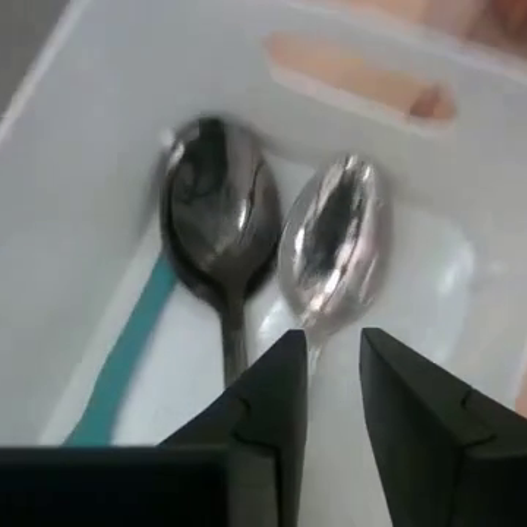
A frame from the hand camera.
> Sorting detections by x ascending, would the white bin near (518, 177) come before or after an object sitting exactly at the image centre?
after
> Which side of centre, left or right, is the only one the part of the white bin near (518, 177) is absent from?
left
